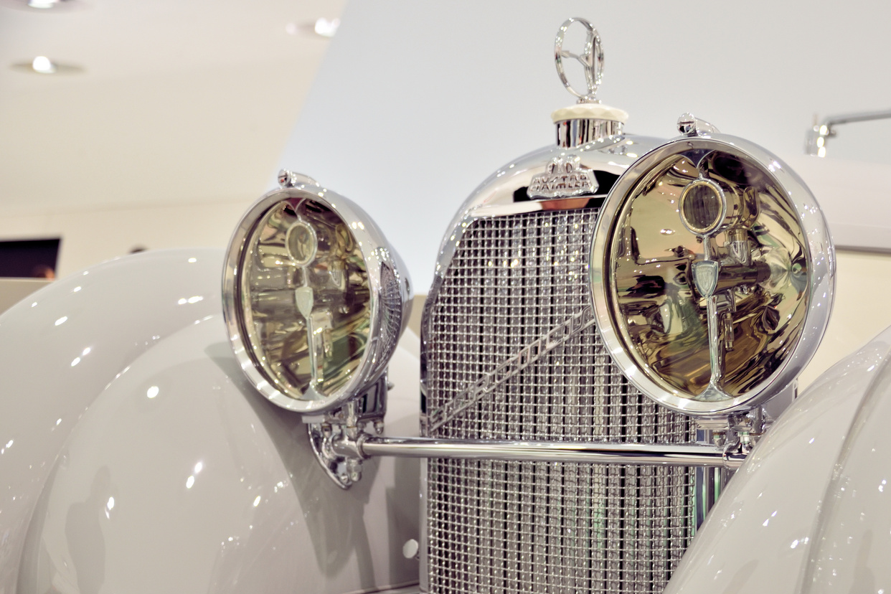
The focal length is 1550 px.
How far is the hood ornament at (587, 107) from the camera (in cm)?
187.7
